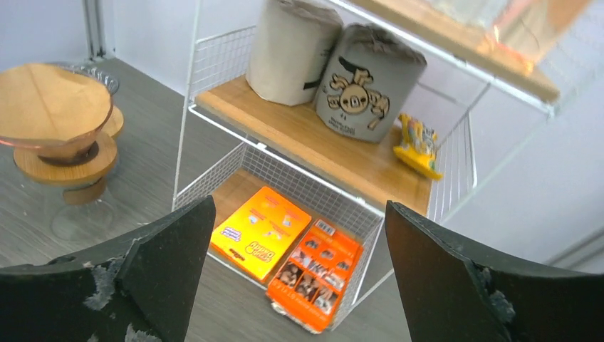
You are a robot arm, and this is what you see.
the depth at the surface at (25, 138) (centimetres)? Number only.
27.7

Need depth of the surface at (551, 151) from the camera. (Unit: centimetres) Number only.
52.6

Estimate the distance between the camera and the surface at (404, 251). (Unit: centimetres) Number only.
12.1

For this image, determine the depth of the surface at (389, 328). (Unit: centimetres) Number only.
49.7

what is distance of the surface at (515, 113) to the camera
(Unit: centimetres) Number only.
52.1

